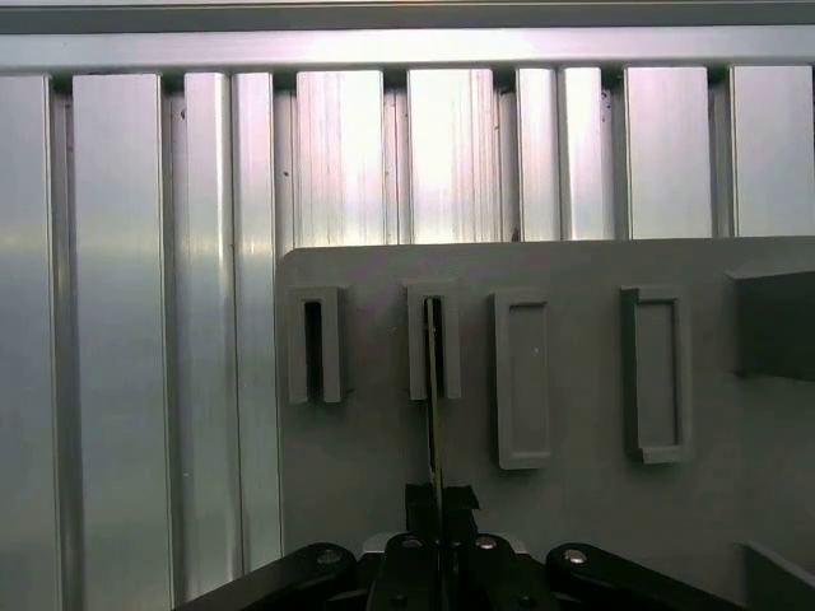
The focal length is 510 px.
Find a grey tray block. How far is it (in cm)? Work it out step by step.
Pixel: (657, 368)
Endpoints: (654, 286), (660, 463)
Size in pixels = √((660 − 654)² + (463 − 286)²) = 177 px
True size ≈ 5.8 cm
Distance from the camera = focal length × true size ÷ size in pixels = 510 × 5.8 ÷ 177 = 16.7 cm
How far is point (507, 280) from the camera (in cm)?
17.3
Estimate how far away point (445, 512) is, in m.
0.139
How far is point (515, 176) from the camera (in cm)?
18.4
